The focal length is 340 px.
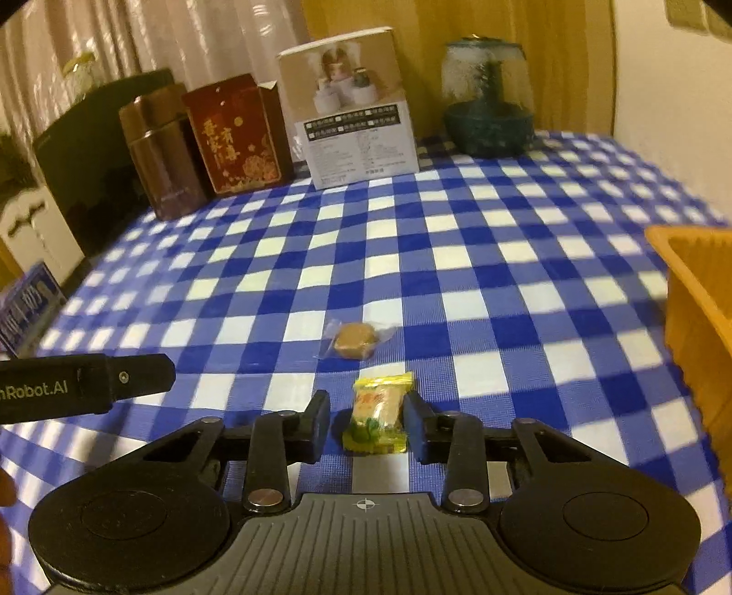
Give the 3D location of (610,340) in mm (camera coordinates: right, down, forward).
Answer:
(150, 15, 170)

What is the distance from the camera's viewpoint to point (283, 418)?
3.67 inches

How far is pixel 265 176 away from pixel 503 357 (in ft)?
1.251

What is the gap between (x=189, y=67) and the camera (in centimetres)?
97.2

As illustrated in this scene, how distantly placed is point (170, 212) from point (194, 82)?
107.4 cm

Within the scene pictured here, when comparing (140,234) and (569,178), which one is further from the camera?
(140,234)

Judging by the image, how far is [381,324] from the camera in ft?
0.712

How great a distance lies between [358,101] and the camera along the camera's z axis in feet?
1.064

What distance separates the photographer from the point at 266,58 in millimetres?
992

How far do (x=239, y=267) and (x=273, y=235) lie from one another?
5.5 cm

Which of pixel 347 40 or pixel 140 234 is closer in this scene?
pixel 347 40

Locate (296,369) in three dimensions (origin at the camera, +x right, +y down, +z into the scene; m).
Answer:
(-0.041, 0.032, 0.204)

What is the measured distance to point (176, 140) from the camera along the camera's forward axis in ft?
1.219

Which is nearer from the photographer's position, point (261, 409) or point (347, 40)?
point (261, 409)

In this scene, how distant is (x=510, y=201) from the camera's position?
11.94 inches

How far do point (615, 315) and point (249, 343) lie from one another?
249 millimetres

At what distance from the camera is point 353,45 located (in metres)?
0.277

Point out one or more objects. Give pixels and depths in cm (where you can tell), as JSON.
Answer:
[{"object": "blue-checked tablecloth", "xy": [457, 238], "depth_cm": 27.1}, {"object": "yellow wrapped snack", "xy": [377, 414], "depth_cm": 14.7}, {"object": "orange bin", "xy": [695, 293]}]
